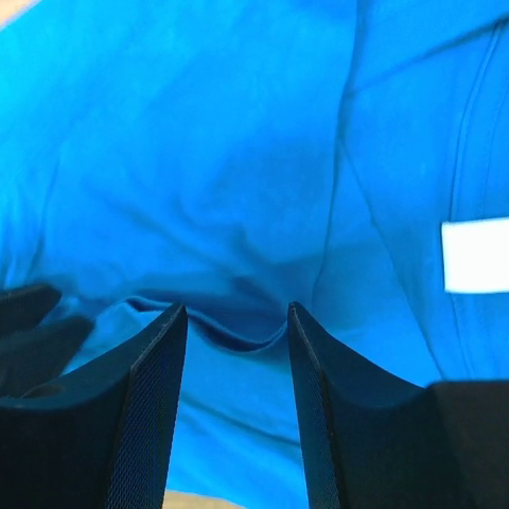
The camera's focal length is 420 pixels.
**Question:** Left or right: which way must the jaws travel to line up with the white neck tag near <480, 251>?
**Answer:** My answer: right.

